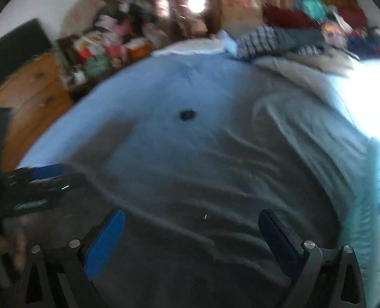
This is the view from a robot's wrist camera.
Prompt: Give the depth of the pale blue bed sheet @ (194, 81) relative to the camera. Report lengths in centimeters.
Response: 43.3 cm

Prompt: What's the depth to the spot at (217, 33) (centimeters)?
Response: 143.4 cm

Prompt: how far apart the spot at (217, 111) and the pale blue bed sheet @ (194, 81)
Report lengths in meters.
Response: 0.186 m

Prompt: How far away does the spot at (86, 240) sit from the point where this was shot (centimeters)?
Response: 6.5 cm

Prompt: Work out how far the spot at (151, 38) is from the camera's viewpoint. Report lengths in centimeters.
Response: 143.9 cm

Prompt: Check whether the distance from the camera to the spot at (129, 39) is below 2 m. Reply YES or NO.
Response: YES

